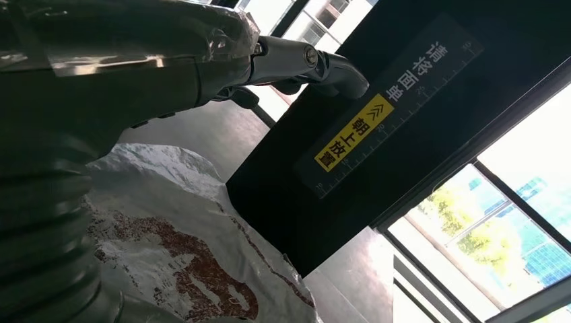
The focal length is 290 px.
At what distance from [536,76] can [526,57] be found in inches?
0.61

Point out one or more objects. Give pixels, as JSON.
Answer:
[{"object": "parcel", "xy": [175, 256]}]

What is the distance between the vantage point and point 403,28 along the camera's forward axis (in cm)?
23.5

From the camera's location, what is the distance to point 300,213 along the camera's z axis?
11.38 inches

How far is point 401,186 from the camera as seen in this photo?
25.3cm

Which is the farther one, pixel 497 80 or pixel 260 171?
pixel 260 171

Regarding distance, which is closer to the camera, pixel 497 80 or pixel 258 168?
pixel 497 80

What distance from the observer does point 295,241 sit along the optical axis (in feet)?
0.966

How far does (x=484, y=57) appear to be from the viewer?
0.713ft

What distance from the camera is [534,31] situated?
0.204m

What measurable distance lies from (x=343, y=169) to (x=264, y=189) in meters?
0.084

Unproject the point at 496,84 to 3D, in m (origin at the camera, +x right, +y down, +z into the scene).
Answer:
(0.159, -0.060, 0.218)

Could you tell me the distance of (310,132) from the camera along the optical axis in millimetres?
276

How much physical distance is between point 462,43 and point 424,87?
0.041 m

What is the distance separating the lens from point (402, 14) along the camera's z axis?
0.233 metres

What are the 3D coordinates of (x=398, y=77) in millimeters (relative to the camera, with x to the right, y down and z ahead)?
(93, -71, 242)

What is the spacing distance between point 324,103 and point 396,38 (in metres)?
0.079
